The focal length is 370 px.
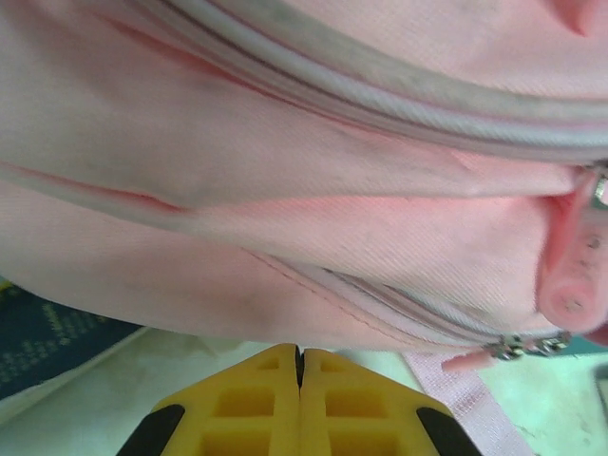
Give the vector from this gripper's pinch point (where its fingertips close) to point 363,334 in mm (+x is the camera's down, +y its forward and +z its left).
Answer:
(-6, 8, -15)

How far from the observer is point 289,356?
8.4 cm

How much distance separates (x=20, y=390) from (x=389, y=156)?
134 millimetres

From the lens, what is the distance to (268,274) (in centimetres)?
10.0

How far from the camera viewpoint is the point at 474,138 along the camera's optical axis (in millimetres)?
72

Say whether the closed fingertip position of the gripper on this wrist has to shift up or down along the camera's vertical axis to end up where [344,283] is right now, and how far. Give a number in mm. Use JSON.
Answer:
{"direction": "up", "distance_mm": 20}

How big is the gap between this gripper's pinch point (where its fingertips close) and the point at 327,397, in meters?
0.02

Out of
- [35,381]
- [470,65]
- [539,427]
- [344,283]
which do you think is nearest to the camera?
[470,65]

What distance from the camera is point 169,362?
0.462ft

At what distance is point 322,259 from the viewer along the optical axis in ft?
0.28

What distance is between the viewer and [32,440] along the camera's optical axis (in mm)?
127

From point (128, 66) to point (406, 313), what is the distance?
0.285ft

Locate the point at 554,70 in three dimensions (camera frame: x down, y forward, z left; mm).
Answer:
(-30, 71, -49)

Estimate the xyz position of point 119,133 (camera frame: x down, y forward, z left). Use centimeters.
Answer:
(-2.0, 7.9, 3.8)

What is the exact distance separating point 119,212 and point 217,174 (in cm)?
2.7

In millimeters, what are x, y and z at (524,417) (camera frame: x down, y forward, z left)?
(84, 164, -100)

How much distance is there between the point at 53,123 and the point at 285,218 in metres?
0.05

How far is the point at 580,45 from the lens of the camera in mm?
72

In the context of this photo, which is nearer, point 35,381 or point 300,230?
point 300,230

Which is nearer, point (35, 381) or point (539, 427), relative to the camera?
point (35, 381)

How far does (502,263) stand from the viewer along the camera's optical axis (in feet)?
0.29

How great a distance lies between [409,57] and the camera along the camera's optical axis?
69 mm

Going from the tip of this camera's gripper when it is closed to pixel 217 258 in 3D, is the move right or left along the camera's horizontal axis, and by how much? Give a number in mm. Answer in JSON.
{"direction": "left", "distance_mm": 24}

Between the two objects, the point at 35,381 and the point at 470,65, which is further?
the point at 35,381

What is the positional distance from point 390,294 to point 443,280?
0.01 metres

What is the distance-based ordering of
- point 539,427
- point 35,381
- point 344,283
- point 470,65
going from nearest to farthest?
point 470,65 < point 344,283 < point 35,381 < point 539,427
